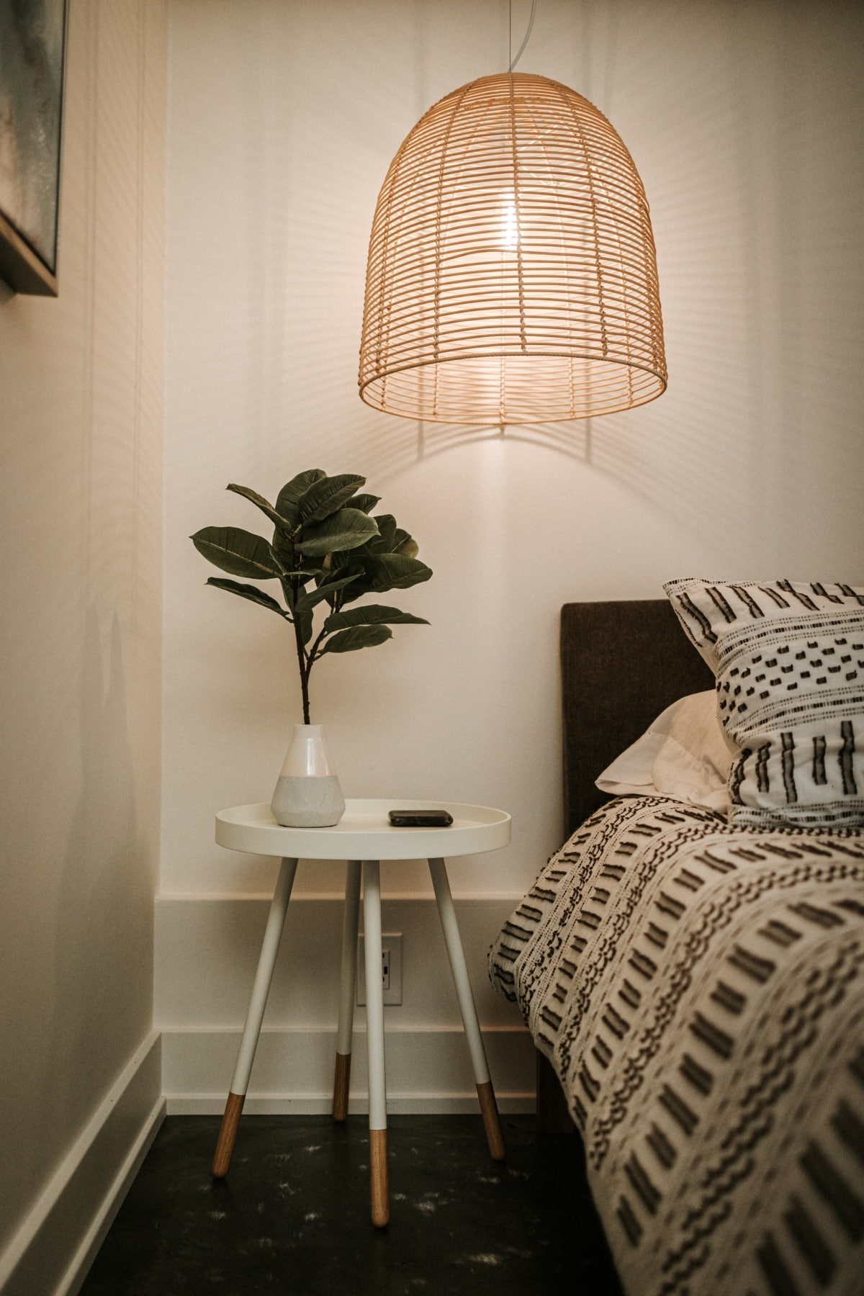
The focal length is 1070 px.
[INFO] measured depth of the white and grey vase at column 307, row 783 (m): 1.47
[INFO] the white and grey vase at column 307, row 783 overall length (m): 0.14
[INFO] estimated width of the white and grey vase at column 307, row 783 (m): 0.09
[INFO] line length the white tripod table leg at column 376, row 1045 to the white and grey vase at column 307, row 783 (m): 0.35
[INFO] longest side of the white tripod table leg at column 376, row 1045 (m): 0.47
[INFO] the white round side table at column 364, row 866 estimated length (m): 0.55
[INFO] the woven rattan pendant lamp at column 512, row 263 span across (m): 0.38
